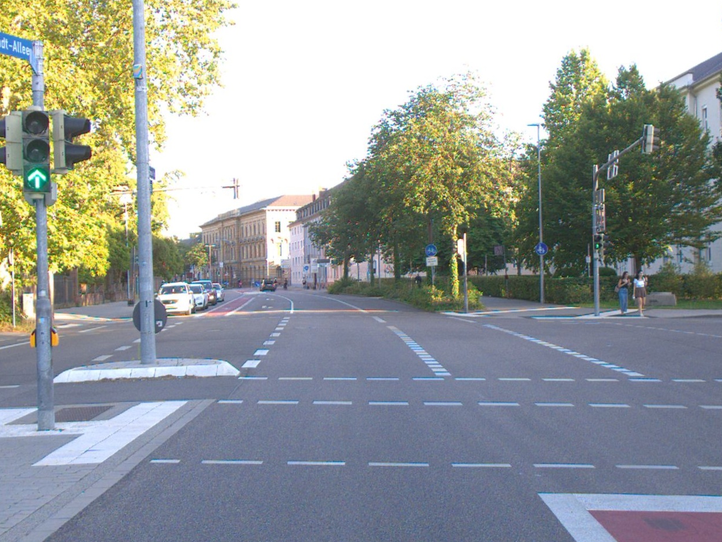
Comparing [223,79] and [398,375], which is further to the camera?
[223,79]

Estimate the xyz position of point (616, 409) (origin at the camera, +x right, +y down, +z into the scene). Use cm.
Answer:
(310, 161, 1145)

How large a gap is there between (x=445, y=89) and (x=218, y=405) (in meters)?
33.4

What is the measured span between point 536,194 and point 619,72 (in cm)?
849

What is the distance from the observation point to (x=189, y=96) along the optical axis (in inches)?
1628

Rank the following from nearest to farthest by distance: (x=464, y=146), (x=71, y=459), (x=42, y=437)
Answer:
1. (x=71, y=459)
2. (x=42, y=437)
3. (x=464, y=146)

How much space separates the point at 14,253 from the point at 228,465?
30.7 meters

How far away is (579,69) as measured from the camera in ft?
182

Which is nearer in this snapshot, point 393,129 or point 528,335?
point 528,335

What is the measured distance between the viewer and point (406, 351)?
2031cm

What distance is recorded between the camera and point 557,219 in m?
47.6

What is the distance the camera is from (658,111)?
45.6m

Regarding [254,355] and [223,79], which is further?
[223,79]

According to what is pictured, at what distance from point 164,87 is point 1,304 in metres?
10.4

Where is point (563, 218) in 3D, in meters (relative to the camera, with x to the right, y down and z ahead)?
(9.98, -2.45, 46.47)

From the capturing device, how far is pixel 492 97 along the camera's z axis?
42949 mm

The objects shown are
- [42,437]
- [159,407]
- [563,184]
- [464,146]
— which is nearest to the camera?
[42,437]

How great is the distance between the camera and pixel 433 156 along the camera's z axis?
40.6 meters

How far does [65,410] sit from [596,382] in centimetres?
770

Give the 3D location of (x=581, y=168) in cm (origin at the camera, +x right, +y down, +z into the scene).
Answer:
(1105, -488, 4715)

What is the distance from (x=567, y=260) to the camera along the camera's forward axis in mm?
53201

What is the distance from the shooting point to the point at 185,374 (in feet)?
50.1

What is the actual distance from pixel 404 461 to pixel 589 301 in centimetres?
3787
